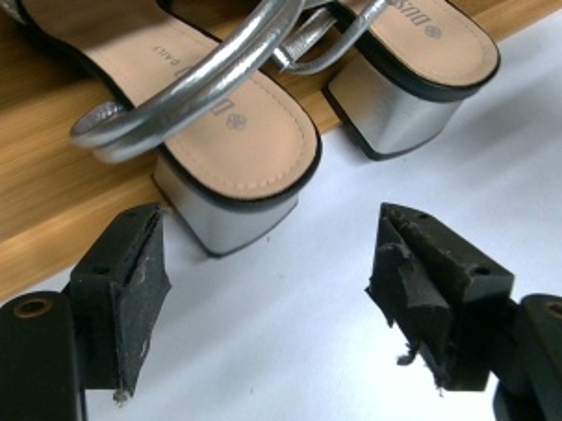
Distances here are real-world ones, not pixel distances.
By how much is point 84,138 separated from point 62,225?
0.07m

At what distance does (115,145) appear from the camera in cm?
10.2

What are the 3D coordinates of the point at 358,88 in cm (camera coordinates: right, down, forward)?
(3.6, -5.8, 19.6)

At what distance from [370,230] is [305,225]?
0.03 metres

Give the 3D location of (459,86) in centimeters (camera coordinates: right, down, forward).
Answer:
(7.0, -5.0, 16.9)

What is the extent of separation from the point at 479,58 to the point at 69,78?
0.19 metres

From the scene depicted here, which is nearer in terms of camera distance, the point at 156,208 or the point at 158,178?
the point at 156,208

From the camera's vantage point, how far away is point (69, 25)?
167 mm

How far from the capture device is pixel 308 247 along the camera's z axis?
0.645 feet

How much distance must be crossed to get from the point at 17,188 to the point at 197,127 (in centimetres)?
9.3

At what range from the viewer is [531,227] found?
9.23 inches

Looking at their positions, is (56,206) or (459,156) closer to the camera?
(56,206)

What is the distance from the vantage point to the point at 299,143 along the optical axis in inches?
5.62

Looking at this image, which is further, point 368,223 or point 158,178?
point 368,223

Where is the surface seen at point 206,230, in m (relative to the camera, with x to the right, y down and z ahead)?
(-0.029, 0.008, 0.157)

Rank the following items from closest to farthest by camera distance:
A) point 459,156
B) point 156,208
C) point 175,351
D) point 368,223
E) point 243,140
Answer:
1. point 156,208
2. point 243,140
3. point 175,351
4. point 368,223
5. point 459,156

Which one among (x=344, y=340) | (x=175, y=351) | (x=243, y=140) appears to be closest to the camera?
(x=243, y=140)

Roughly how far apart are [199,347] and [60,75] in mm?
148

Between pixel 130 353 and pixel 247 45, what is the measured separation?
7.8 centimetres

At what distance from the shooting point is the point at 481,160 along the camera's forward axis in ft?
0.80

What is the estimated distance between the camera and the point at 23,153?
171mm

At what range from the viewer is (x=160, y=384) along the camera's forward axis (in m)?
0.16

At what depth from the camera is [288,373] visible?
0.569 feet
